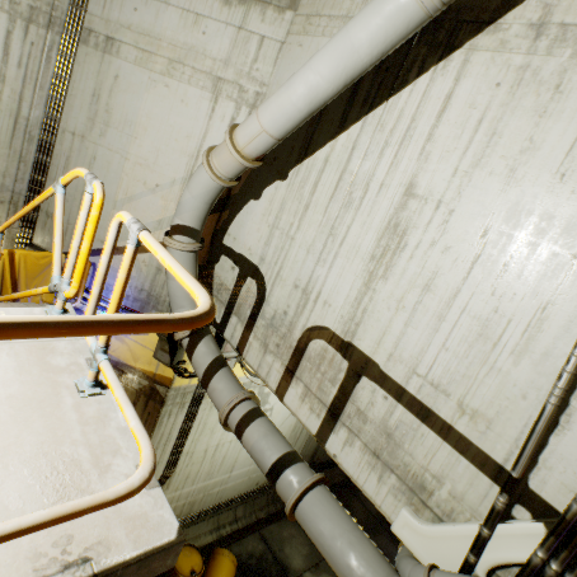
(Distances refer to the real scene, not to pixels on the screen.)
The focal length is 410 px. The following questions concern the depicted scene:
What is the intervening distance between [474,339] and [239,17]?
583 cm

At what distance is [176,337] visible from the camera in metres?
6.35

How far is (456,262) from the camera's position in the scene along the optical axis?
4.38m

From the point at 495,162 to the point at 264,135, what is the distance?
2.45 metres

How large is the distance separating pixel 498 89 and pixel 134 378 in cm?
776

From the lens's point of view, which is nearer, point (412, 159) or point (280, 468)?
point (412, 159)

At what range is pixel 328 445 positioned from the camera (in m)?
5.44

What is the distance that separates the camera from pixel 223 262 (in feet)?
23.0

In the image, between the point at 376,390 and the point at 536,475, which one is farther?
the point at 376,390

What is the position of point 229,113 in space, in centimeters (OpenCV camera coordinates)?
(-102, -298, 656)

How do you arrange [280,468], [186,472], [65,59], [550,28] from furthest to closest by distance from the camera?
[186,472], [65,59], [280,468], [550,28]

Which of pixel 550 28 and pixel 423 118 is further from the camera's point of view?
pixel 423 118

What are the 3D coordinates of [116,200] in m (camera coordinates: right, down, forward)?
(-3.31, -1.71, 7.37)

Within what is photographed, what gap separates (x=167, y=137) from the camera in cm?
686

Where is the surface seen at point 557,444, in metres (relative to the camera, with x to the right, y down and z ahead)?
(2.25, 1.28, 3.85)

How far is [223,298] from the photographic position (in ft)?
22.9

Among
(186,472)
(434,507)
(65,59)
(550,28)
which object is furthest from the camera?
(186,472)

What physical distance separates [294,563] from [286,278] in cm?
1013

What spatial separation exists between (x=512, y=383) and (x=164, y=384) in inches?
246

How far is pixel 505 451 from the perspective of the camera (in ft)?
13.5

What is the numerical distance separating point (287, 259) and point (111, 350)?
4621 mm

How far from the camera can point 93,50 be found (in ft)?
21.9

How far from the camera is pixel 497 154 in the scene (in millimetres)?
4113
